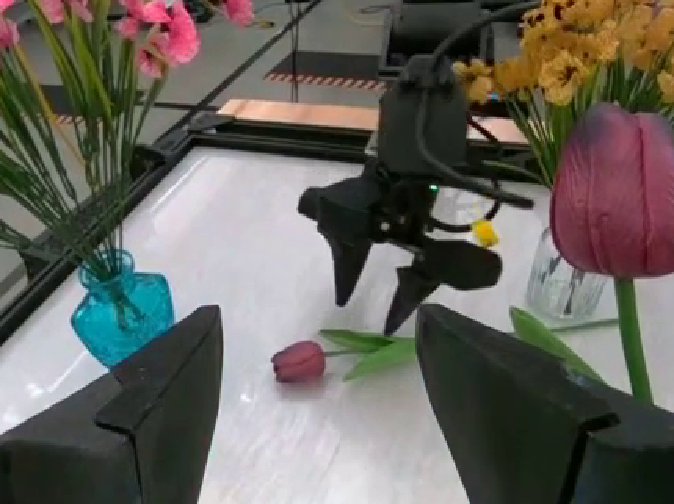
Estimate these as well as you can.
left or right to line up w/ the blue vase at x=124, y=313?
Left
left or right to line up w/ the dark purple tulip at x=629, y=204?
Right
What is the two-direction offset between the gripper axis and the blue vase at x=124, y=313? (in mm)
Left by 135 mm, down by 148 mm
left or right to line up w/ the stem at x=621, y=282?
Right
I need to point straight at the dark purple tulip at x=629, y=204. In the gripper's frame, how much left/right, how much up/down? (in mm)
Right by 80 mm, up by 22 mm
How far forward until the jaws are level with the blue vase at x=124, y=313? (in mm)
292 mm
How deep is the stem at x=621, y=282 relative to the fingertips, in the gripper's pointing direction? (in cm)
3.1 cm
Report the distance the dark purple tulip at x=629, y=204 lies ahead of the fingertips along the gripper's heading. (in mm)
26 mm
